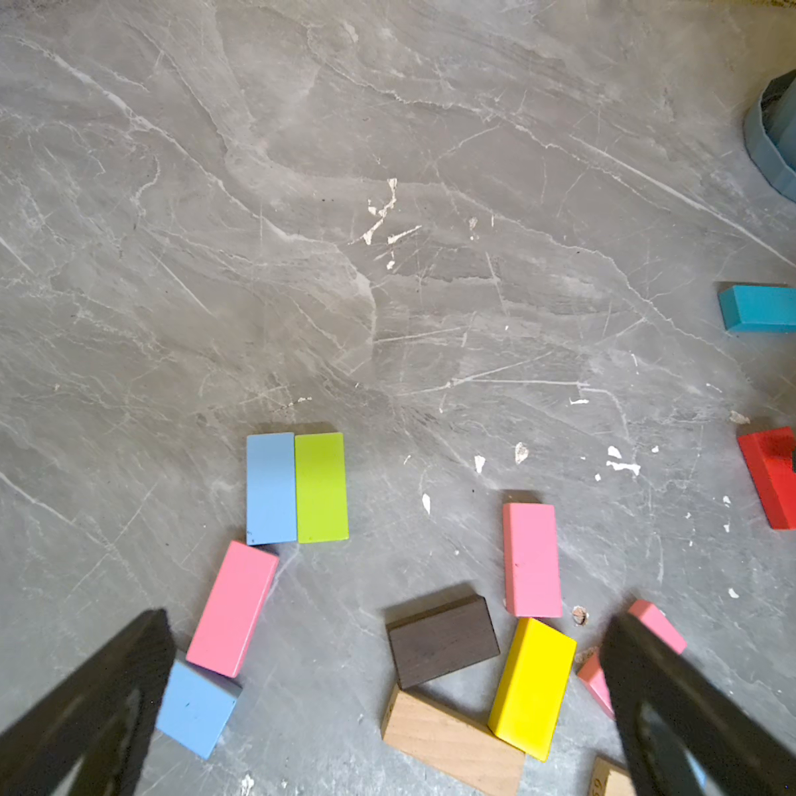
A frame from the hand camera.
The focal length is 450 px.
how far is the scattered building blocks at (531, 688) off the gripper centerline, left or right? Right: 3.3 in.
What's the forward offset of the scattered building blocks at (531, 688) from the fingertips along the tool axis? Approx. 3.4 in.
